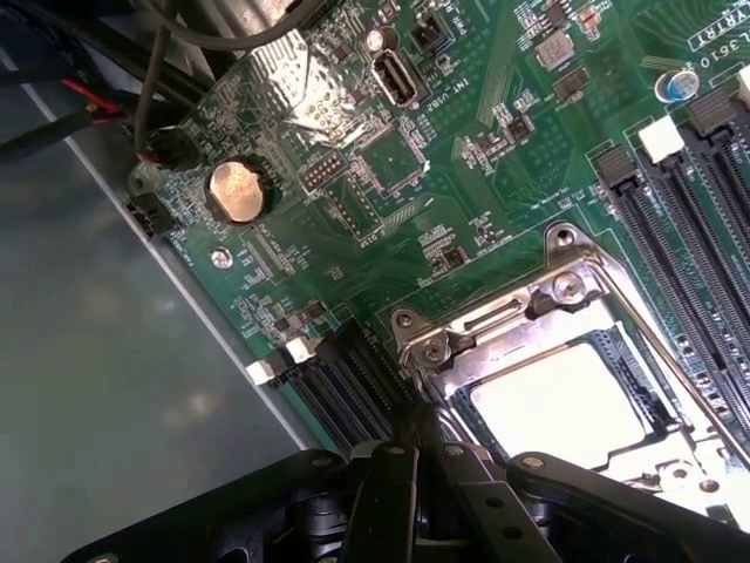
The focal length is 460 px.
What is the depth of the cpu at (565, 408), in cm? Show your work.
True size ≈ 4.2 cm
Endpoints: (503, 448), (614, 378)
Apparent size = √((614 − 503)² + (448 − 378)²) = 131 px
Distance = focal length × true size ÷ apparent size = 460 × 4.2 ÷ 131 = 14.7 cm
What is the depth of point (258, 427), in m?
0.170
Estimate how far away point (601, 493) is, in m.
0.089
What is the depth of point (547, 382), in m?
0.140
